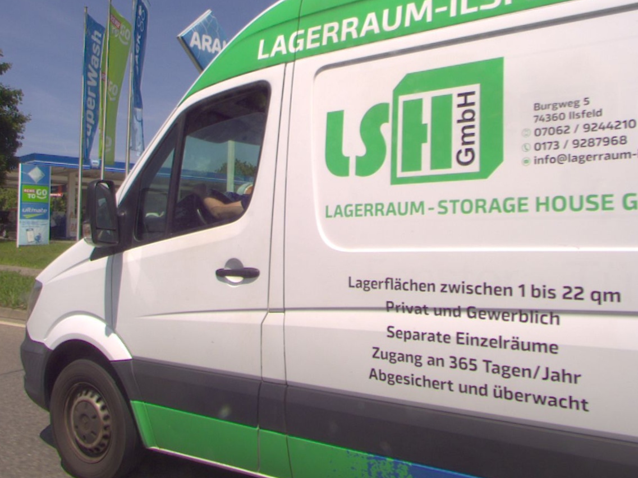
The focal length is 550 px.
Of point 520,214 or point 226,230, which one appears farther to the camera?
point 226,230

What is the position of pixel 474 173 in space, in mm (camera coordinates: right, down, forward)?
(578, -235, 2057)

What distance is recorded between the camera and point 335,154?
2340 millimetres

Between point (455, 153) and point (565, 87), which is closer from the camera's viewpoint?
point (565, 87)

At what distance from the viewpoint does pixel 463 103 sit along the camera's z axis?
2.09m

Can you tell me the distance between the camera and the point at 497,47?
203cm

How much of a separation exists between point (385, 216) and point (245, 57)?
0.98 m

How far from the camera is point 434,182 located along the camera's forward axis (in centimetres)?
212

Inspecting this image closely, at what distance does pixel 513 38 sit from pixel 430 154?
0.50 metres

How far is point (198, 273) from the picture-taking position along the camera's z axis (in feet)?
8.71

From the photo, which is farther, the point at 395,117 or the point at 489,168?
the point at 395,117

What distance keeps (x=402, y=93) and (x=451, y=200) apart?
1.56 feet

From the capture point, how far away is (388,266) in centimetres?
217

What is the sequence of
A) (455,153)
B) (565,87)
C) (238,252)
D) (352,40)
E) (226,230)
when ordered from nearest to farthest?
(565,87) → (455,153) → (352,40) → (238,252) → (226,230)

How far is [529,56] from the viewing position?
78.3 inches

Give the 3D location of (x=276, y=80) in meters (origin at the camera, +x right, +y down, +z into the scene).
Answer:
(-0.20, -0.71, 2.53)

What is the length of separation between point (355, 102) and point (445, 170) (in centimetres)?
49

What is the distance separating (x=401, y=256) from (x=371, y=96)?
66 cm

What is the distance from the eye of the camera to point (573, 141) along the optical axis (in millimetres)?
1870

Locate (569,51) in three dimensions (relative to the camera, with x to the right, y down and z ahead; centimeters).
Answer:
(87, -62, 190)

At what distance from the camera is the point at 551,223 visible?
1896 mm

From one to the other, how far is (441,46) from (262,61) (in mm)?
870

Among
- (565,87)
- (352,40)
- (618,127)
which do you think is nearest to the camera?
(618,127)
